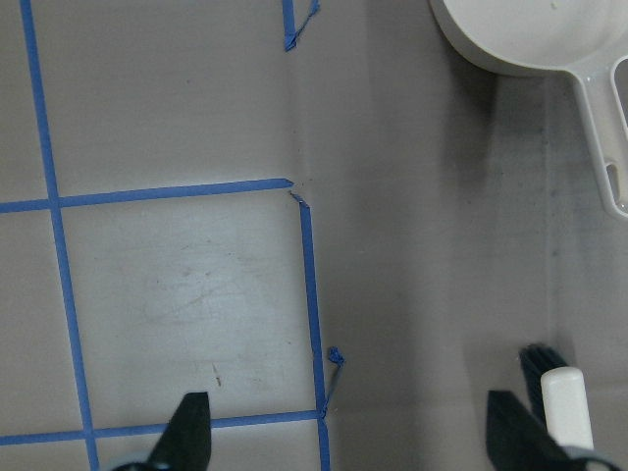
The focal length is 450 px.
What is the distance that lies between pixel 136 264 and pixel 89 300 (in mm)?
60

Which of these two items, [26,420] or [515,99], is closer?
[515,99]

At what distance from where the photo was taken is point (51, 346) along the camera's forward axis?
45.5 centimetres

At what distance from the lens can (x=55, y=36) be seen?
0.420 metres

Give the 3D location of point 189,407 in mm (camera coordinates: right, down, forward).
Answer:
(-37, 50, 133)

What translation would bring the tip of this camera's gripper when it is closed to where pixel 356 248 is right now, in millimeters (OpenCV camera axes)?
(27, -46, 288)

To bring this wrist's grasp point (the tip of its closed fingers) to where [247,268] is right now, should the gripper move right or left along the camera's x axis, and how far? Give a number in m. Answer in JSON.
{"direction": "left", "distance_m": 0.080}

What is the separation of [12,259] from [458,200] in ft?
1.445

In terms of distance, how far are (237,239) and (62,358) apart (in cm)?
21.5

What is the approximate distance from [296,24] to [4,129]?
0.293 m

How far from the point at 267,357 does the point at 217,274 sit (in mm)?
99

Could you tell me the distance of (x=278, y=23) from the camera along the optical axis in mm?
423

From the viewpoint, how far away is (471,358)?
0.462 metres

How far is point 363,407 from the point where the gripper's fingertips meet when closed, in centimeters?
33.1

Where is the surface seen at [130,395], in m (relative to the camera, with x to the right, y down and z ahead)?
(-0.190, 0.161, 0.463)

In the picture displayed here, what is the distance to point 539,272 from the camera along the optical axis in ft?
1.491

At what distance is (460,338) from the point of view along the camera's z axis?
1.505 ft

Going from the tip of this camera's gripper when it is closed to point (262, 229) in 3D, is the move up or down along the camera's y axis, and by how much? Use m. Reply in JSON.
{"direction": "up", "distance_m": 0.066}

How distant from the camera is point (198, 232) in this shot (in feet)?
1.458

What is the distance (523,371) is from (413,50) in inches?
13.23

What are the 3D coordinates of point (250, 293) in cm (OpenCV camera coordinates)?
(-6.5, 5.6, 45.2)

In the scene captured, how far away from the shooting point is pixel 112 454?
0.470 metres

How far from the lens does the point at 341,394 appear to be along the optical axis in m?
0.466
